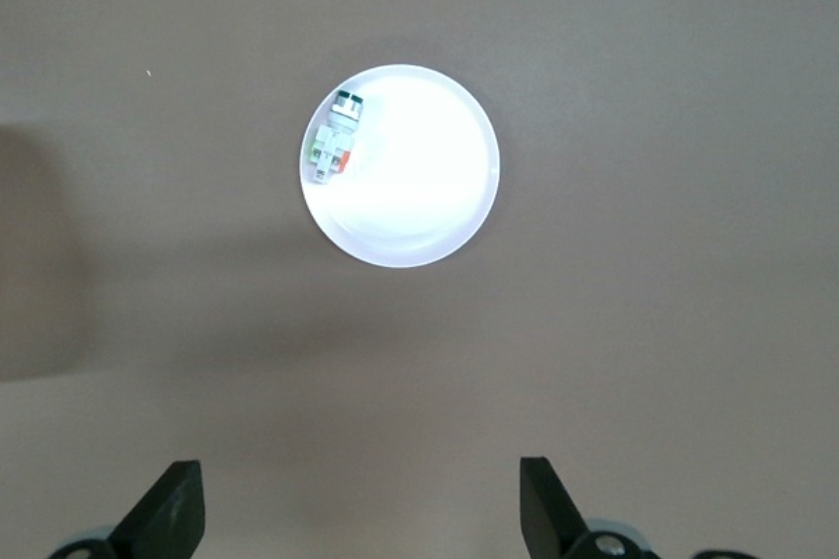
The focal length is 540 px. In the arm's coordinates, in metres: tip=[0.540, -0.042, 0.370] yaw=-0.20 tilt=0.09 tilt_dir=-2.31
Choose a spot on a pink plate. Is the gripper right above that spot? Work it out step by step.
Pink plate: at (422, 203)
Going straight down, the gripper lands at: (400, 260)
Gap right in the picture ≈ 0.022 m
Gap up in the picture ≈ 0.054 m
Picture right, in the arm's axes = (cos(yaw), sin(yaw)) = (cos(-0.20), sin(-0.20)) = (0.980, -0.199)
Picture up, in the arm's axes = (-sin(yaw), cos(yaw)) = (0.199, 0.980)
Move = gap right × picture right + gap up × picture up = 0.022 × (0.980, -0.199) + 0.054 × (0.199, 0.980) = (0.032, 0.049) m
Goal = tip + move = (0.540, -0.042) + (0.032, 0.049) = (0.572, 0.007) m
Distance to move = √(0.032² + 0.049²) = 0.059 m
Lined up (within 0.02 m)? 0.059 ≥ 0.02, so no
